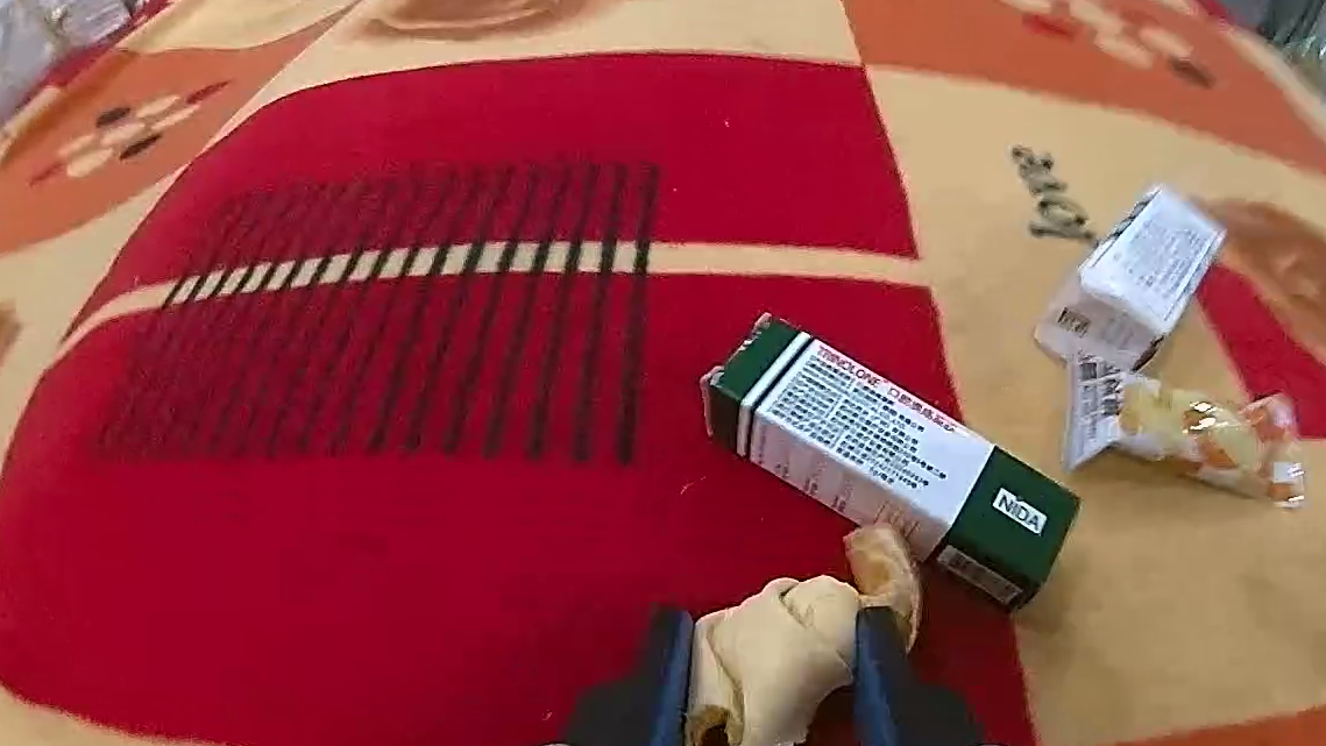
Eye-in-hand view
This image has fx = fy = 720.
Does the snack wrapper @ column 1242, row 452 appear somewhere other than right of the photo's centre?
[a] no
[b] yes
a
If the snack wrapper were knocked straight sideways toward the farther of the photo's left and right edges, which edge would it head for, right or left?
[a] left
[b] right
a
